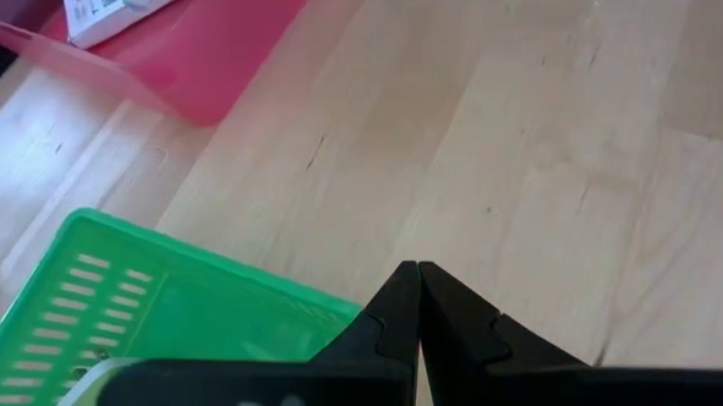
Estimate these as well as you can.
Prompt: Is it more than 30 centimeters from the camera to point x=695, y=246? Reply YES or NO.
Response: NO

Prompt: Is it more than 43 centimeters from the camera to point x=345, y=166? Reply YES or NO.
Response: NO

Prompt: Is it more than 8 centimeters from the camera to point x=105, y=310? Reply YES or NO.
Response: YES

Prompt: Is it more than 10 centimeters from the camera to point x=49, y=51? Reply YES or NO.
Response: YES

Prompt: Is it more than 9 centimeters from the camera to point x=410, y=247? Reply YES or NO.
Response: YES

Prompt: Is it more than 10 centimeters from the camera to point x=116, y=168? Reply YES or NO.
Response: YES

